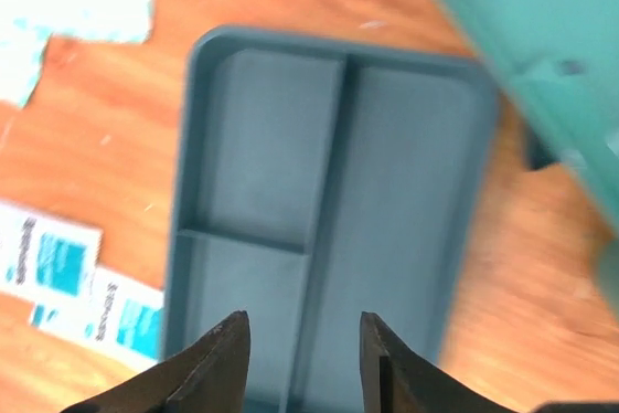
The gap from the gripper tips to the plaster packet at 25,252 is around 0.245 meters.
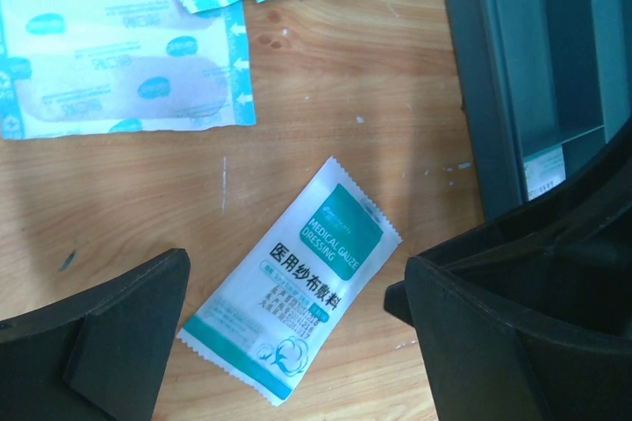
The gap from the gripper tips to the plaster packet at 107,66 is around 0.099 meters.
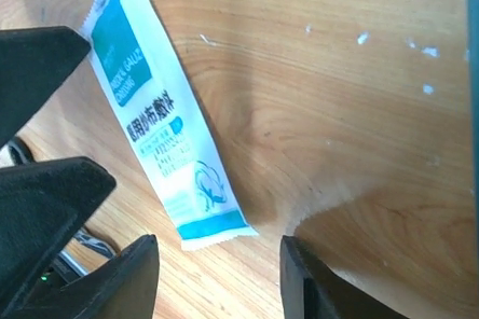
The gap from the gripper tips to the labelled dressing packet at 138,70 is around 0.072 meters.
